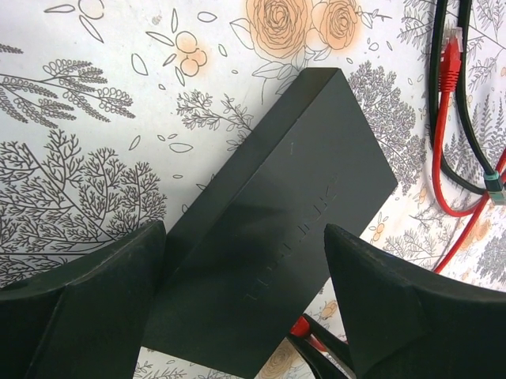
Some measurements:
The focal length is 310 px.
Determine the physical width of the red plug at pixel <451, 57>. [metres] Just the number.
0.013
